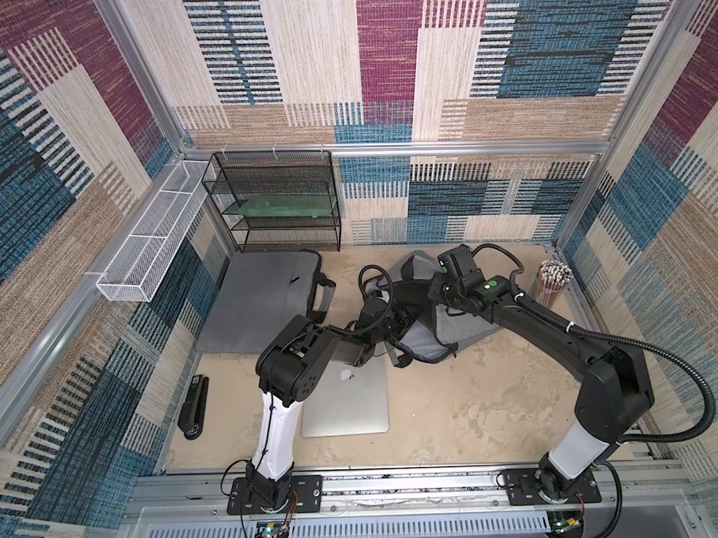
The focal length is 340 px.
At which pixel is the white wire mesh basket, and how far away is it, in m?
(135, 273), 0.716 m
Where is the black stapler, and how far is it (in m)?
(190, 420), 0.803 m
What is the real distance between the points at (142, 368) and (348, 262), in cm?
65.6
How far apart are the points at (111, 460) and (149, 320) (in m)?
0.30
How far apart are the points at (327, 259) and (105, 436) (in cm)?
74.0
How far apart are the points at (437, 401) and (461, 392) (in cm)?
7.0
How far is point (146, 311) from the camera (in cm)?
81.6
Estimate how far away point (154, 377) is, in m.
0.84
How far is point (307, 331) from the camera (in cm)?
62.4
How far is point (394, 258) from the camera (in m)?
1.19
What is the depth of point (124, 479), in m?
0.74
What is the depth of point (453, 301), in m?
0.72
